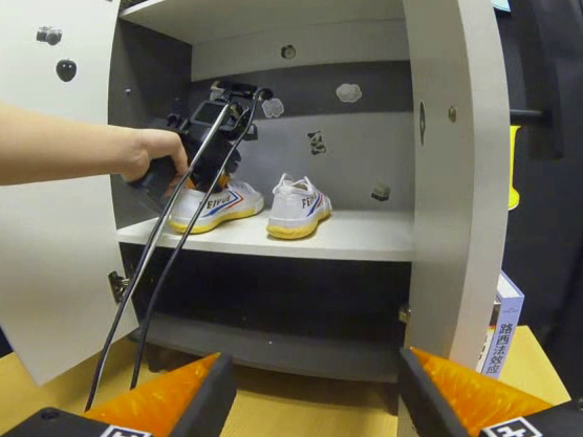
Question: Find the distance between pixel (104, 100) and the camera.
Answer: 45.7 cm

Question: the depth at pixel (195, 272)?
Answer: 76.7 cm

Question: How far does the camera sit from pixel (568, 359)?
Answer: 64.5 cm

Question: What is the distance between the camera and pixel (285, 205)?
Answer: 41.1 cm

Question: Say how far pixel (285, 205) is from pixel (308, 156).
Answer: 29.1 cm

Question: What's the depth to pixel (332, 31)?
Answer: 58.6 cm

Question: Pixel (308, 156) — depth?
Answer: 67.1 cm

